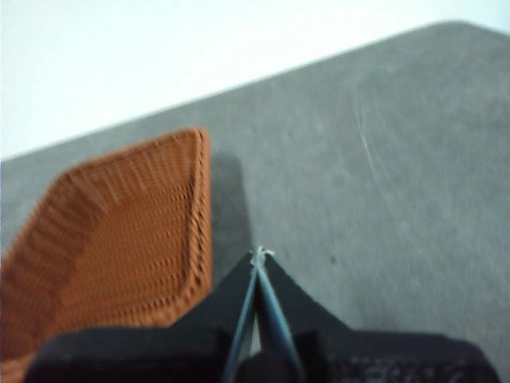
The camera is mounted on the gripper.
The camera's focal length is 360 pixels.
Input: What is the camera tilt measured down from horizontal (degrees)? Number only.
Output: 34
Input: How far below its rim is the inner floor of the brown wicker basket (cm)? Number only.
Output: 5.8
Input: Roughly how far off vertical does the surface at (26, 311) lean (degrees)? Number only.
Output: 10
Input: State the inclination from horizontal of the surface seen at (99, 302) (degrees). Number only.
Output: 3
